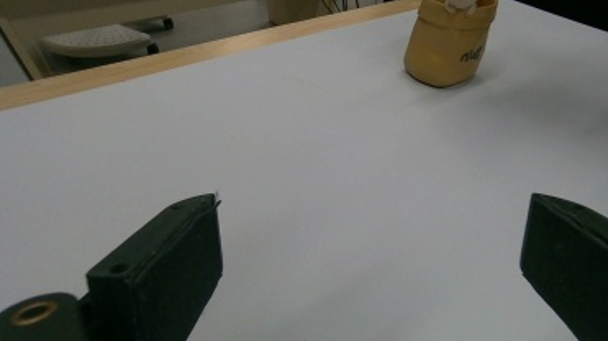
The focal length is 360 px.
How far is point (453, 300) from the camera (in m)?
0.200
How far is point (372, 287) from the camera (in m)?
0.204
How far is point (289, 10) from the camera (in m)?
1.859
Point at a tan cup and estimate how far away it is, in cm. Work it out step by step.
Location: (446, 46)
Edges: (415, 26), (484, 47)
Span in the image = sqrt((484 - 415)^2 + (47 - 26)^2) = 72 px
Physical span: about 7.3 cm
Depth = focal length * physical span / span in the image = 360 * 7.3 / 72 = 36.5 cm
